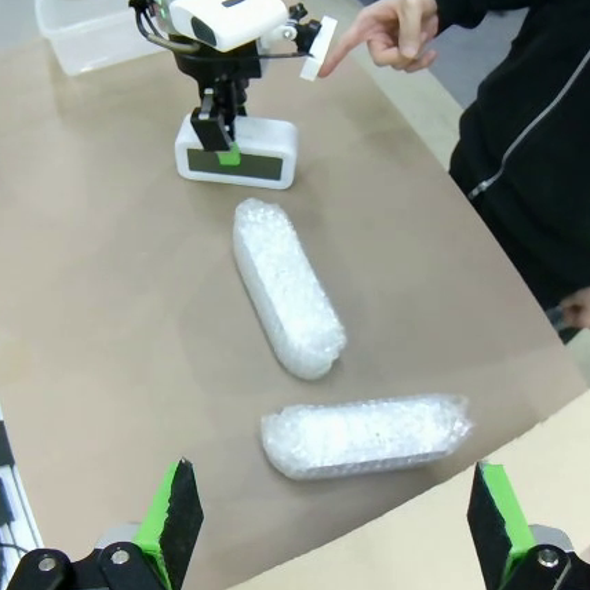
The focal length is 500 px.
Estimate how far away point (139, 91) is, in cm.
62.5
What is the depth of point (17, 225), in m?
0.52
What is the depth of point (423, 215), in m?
0.59
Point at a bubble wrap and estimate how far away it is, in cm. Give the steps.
Pixel: (290, 301)
Edges: (241, 204), (325, 373)
Size in pixels = sqrt((325 - 241)**2 + (373 - 204)**2) = 189 px
Actual size ~ 17.9 cm
Depth = focal length * actual size / size in pixels = 500 * 17.9 / 189 = 47.4 cm
